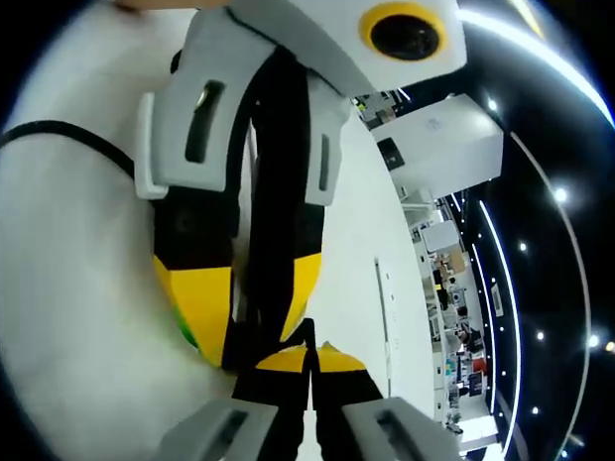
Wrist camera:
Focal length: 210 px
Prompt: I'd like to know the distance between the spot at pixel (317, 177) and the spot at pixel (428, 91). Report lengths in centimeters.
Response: 478.1 cm

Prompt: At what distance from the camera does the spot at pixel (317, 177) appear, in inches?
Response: 3.4 in

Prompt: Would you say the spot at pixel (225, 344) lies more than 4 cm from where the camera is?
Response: yes

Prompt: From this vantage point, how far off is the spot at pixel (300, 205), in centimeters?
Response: 8.2 cm

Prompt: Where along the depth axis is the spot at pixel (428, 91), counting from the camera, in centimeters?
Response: 302.7 cm

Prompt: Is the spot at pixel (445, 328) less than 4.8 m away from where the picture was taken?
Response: yes

